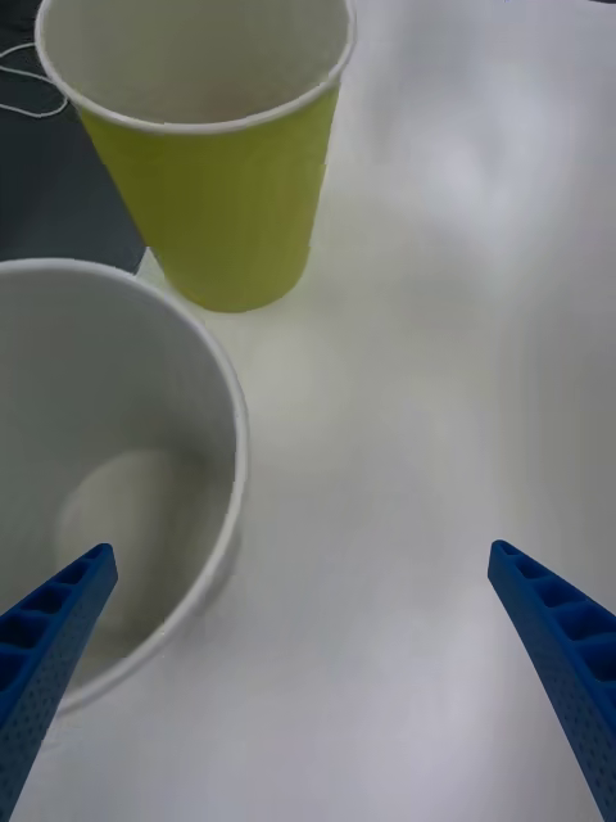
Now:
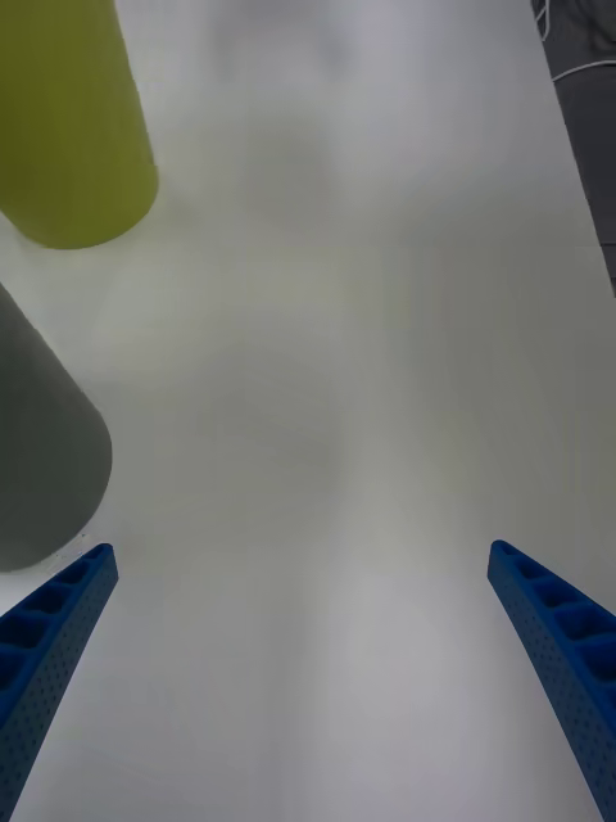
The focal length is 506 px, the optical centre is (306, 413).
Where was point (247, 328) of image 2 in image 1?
[379, 429]
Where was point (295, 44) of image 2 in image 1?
[452, 132]
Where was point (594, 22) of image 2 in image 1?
out of view
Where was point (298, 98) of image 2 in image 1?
[449, 192]
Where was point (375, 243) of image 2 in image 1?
[509, 365]
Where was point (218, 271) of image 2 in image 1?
[357, 364]
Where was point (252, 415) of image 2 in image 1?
[376, 522]
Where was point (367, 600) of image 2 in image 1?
[466, 730]
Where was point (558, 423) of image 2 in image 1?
out of view
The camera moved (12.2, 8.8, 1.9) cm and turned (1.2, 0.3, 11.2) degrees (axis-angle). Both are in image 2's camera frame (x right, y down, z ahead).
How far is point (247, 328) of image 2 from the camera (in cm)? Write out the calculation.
In image 1: (379, 429)
Lens distortion: small
Corrected for the turn = (379, 429) rotated by (-1.2, -0.3, -11.2) degrees = (379, 425)
Parallax in x = 379 - 247 = 132 px
Pixels from centre = 379 - 306 = 73 px
Depth = (focal length * move right - pixels from centre * move ahead) / parallax = (506 * 12.2 - 73 * 1.9) / 132 = (6173.2 - 138.7) / 132 = 6034.5 / 132 = 45.7 cm
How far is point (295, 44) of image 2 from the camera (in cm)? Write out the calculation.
In image 1: (452, 132)
Lens distortion: small
Corrected for the turn = (452, 132) rotated by (-1.2, -0.3, -11.2) degrees = (392, 124)
Parallax in x = 392 - 295 = 97 px
Pixels from centre = 392 - 306 = 86 px
Depth = (focal length * move right - pixels from centre * move ahead) / parallax = (506 * 12.2 - 86 * 1.9) / 97 = (6173.2 - 163.4) / 97 = 6009.8 / 97 = 62.0 cm
